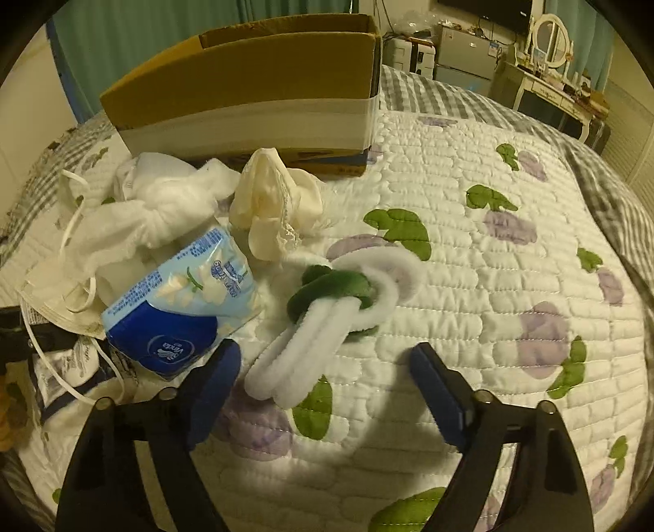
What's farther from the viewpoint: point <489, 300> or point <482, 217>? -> Point <482, 217>
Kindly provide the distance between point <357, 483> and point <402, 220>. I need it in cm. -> 15 cm
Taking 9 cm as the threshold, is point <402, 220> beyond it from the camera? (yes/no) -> Yes
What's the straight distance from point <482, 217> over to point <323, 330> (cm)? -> 14 cm
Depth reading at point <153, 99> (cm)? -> 11 cm
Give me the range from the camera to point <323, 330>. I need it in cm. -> 9 cm
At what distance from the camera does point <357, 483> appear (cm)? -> 9 cm
